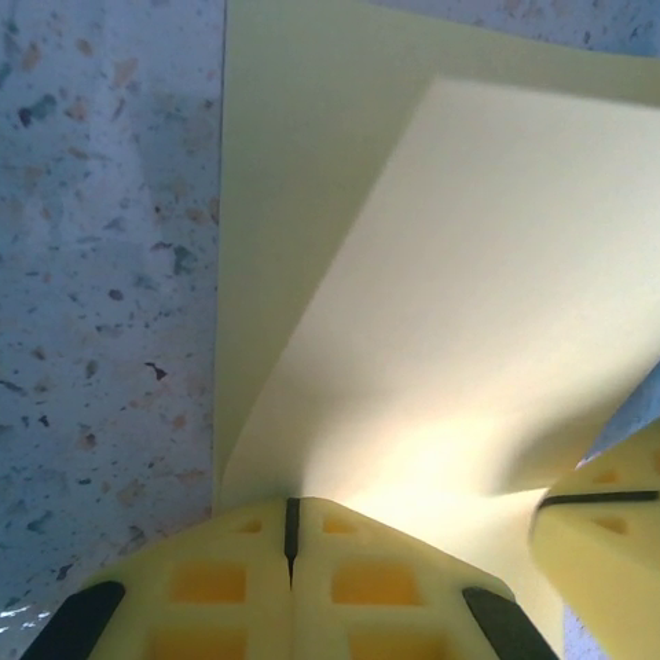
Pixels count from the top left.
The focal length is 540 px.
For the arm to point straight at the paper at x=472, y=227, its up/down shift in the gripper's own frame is 0.047 meters up.
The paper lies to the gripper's right.
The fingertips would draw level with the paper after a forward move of 0.022 meters.
